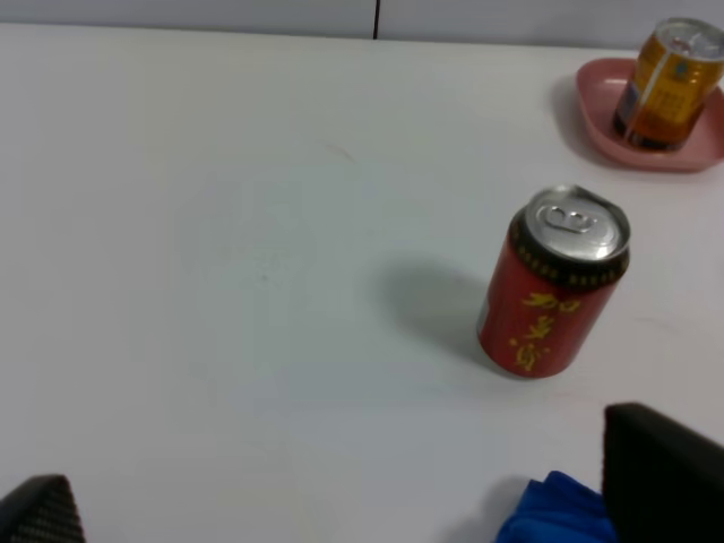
> Between the surface at (241, 336) and the surface at (473, 183), how far is it?
236 mm
> Give the 3D distance separating the surface at (57, 41) and the red can at (554, 289).
548 mm
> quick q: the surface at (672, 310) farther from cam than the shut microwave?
not found
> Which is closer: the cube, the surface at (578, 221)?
no cube in this image
> Is there a plate in view?
yes
> At which pixel can you see a blue cloth, and how far away, in mm?
(554, 515), 366 mm
